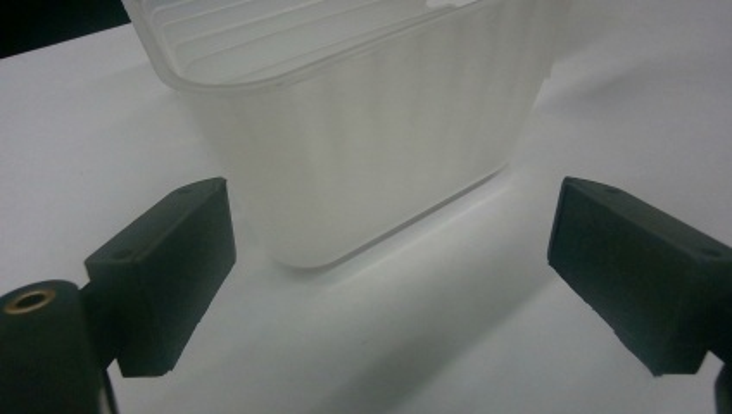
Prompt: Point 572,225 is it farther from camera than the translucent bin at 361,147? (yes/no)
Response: no

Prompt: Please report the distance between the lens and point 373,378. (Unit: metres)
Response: 0.128 metres

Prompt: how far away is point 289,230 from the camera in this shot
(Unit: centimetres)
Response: 13.1 centimetres

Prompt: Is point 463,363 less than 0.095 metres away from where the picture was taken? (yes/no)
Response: no

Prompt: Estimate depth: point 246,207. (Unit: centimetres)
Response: 12.7 centimetres

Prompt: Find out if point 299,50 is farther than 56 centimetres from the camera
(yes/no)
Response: no

